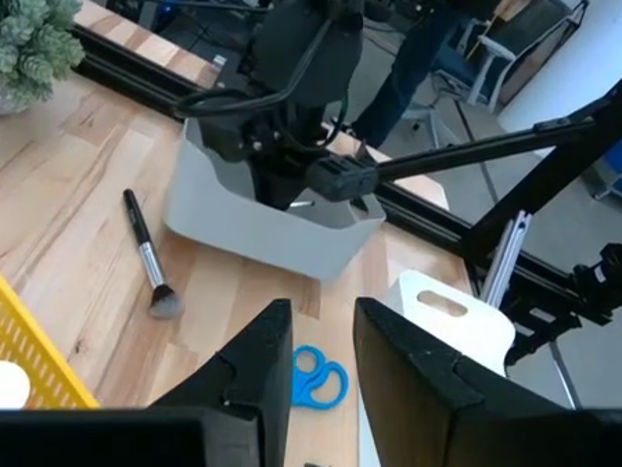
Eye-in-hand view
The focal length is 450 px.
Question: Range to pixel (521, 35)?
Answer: 297.9 cm

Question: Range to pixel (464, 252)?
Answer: 65.6 cm

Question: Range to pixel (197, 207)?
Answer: 35.4 cm

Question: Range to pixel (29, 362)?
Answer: 24.8 cm

